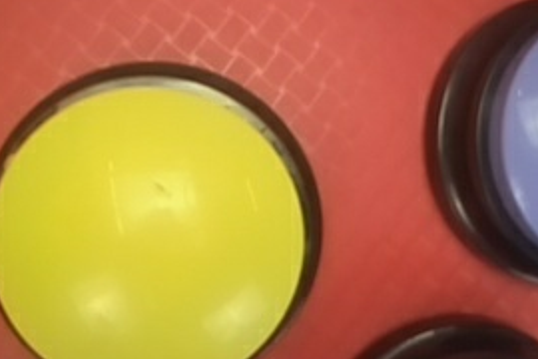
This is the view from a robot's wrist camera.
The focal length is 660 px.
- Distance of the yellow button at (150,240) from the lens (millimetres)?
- Approx. 143 mm
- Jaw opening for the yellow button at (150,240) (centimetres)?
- Approx. 7.2 cm
